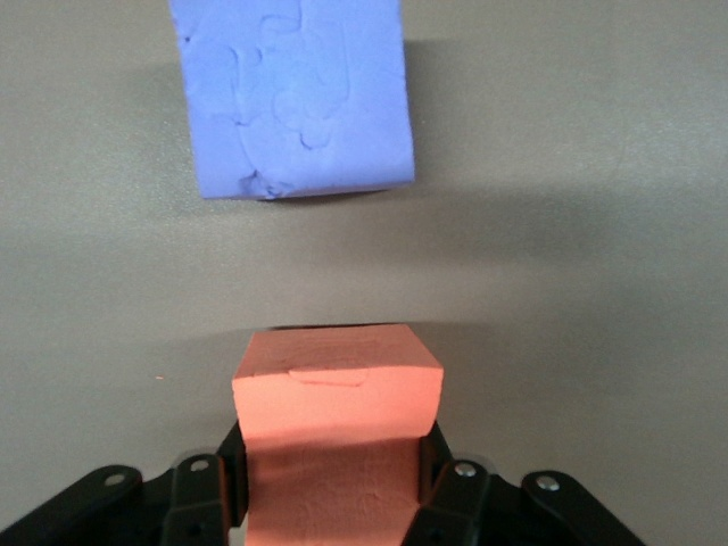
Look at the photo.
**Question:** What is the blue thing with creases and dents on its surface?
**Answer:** It is a blue block that looks soft, like foam.

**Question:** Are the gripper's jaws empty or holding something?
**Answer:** They are holding something.

**Question:** Which is at less depth: the point at column 466, row 82 or the orange block at column 336, row 387?
**Answer:** the orange block at column 336, row 387

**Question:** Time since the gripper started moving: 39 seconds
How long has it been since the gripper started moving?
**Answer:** It has been 39 seconds.

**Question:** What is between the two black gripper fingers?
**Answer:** An orange-pink block is between them.

